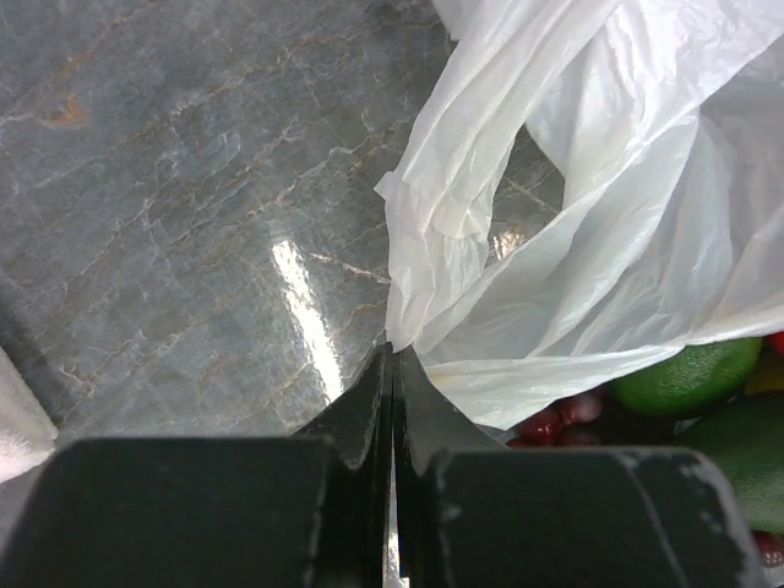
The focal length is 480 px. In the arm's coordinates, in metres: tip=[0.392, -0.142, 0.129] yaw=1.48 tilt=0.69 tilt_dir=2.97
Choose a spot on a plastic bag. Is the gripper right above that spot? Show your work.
Plastic bag: at (652, 101)
Spot straight below the gripper: (382, 287)
Gap right in the picture ~ 0.100 m
Gap up in the picture ~ 0.083 m
Picture right, in the arm's axes = (cos(yaw), sin(yaw)) = (cos(1.48), sin(1.48)) = (0.091, 0.996)
Picture up, in the arm's axes = (-sin(yaw), cos(yaw)) = (-0.996, 0.091)
Move = gap right * picture right + gap up * picture up = 0.100 * (0.091, 0.996) + 0.083 * (-0.996, 0.091) = (-0.074, 0.107) m
Target = tip + move = (0.392, -0.142) + (-0.074, 0.107) = (0.318, -0.035) m
Length of the move = sqrt((-0.074)**2 + 0.107**2) = 0.130 m
Lined up (within 0.02 m)? 0.130 >= 0.02, so no
